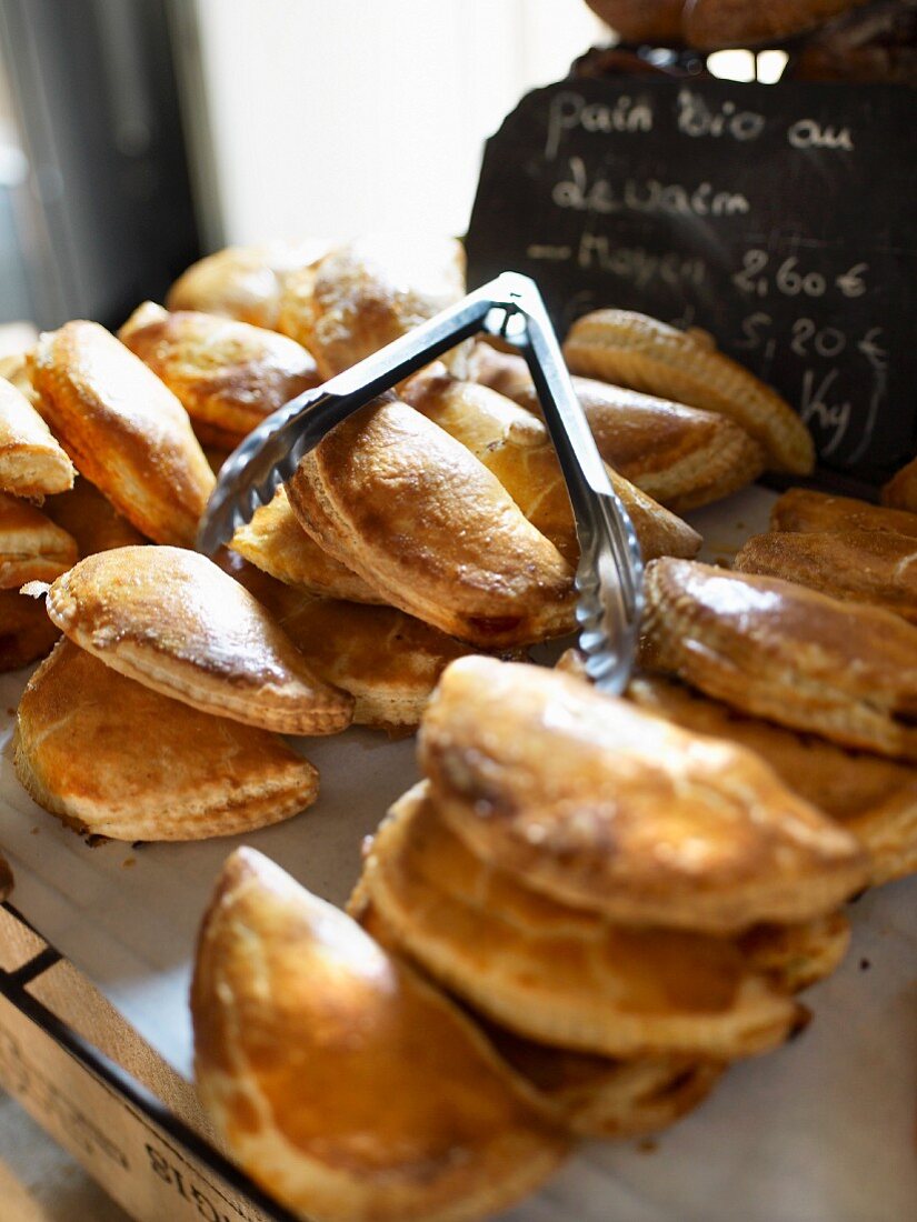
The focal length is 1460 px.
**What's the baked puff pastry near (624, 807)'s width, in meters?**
0.135 meters.

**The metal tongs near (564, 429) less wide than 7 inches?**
Yes.

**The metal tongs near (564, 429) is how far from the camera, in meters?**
0.584 meters.

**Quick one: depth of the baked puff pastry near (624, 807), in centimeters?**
42.9 centimeters.

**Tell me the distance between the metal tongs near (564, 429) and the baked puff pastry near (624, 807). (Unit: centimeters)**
20.3 centimeters.

